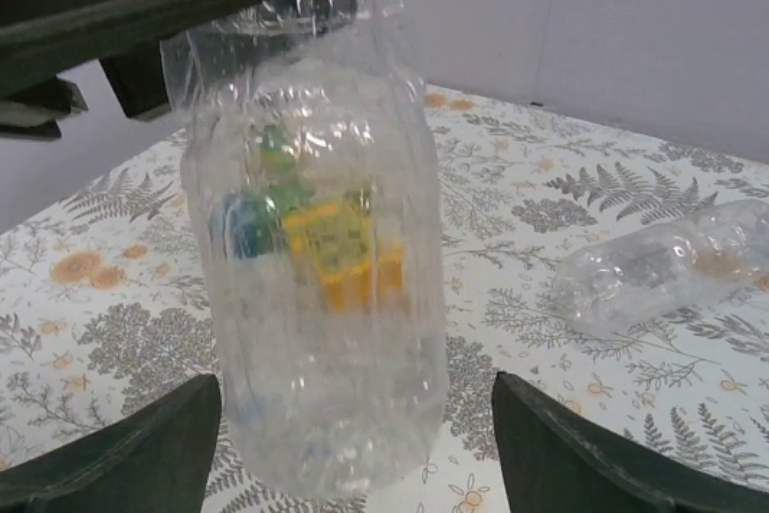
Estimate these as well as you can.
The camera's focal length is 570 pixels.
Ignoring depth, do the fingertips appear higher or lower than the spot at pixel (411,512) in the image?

The fingertips are higher in the image.

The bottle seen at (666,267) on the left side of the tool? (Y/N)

N

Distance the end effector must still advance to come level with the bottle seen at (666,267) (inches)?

Roughly 9.6 inches ahead of the tips.

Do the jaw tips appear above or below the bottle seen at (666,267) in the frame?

In the frame, the jaw tips are below the bottle seen at (666,267).

